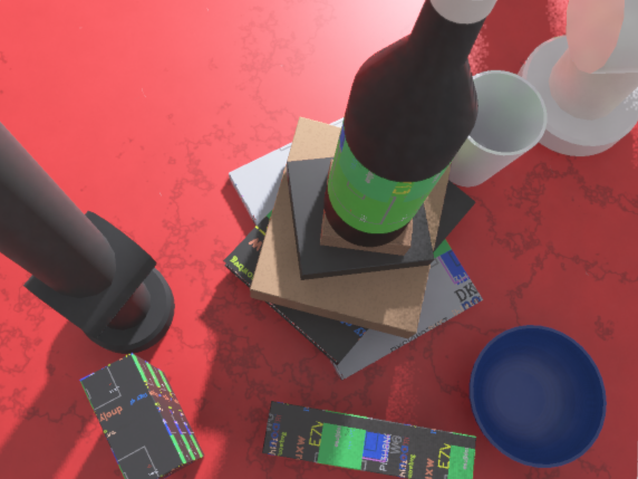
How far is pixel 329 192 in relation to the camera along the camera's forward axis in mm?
521

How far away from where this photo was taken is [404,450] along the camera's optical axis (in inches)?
21.42

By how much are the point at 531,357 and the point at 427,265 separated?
152 millimetres

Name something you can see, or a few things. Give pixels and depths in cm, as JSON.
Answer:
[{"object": "box", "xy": [142, 421], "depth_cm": 47.0}, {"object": "bottle", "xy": [408, 114], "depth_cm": 35.7}, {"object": "bowl", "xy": [538, 396], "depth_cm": 65.5}]

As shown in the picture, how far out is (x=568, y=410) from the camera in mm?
643

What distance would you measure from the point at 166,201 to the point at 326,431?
11.51 inches

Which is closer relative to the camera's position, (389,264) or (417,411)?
(389,264)

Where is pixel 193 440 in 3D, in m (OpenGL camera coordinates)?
(-0.112, -0.179, -0.589)

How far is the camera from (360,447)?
21.35 inches

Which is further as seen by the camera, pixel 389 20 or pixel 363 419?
pixel 389 20

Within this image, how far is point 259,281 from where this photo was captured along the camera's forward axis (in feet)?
1.960

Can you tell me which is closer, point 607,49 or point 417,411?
point 607,49

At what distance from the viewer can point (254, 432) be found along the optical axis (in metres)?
0.629

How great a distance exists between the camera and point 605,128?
0.709 m

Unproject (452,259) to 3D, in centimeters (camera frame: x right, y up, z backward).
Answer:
(13.6, -2.0, -67.9)

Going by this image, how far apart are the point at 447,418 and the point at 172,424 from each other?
0.279m

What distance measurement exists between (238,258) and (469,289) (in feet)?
0.767

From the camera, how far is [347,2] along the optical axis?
30.30 inches
